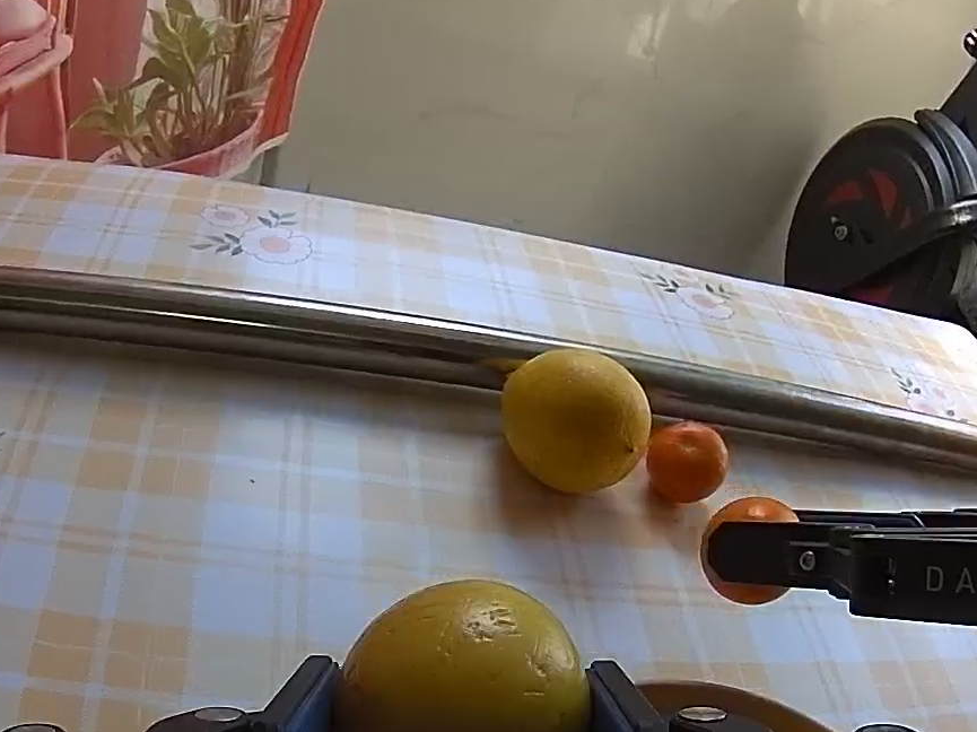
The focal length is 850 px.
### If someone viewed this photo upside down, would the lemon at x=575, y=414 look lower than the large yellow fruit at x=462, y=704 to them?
yes

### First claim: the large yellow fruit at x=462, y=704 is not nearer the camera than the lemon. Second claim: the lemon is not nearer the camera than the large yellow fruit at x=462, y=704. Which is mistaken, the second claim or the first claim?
the first claim

